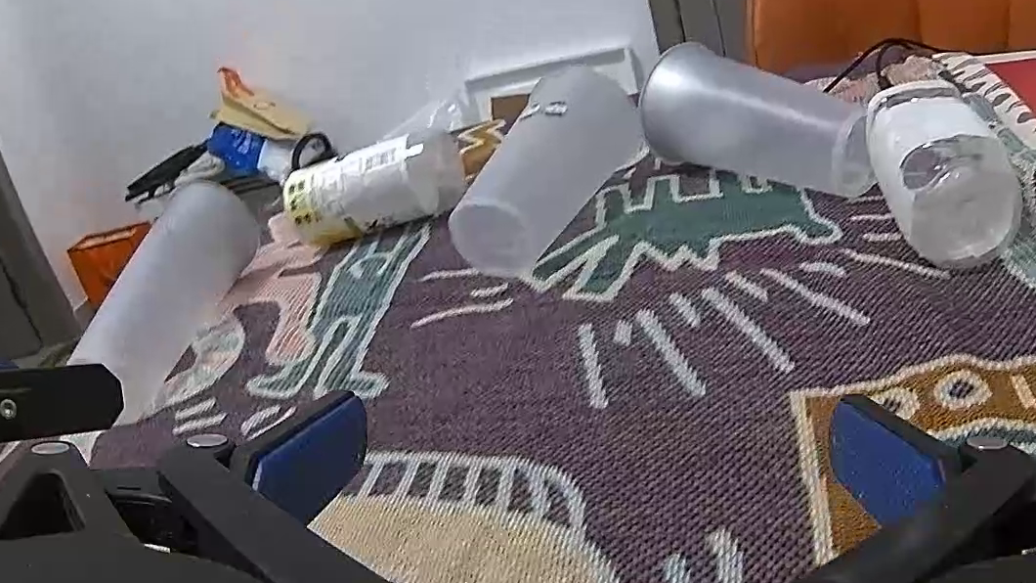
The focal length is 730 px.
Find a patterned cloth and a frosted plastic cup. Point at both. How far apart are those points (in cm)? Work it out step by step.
Patterned cloth: at (611, 422), depth ≈ 29.9 cm
Frosted plastic cup: at (573, 130), depth ≈ 47.2 cm
Gap across the image ≈ 14.5 cm
Depth gap = 47.2 - 29.9 = 17.3 cm
Straight-line distance = √(gap across the image² + depth gap²) = √(14.5² + 17.3²) = 22.6 cm
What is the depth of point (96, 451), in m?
0.347
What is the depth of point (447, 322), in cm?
40.4
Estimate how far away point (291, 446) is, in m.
0.107
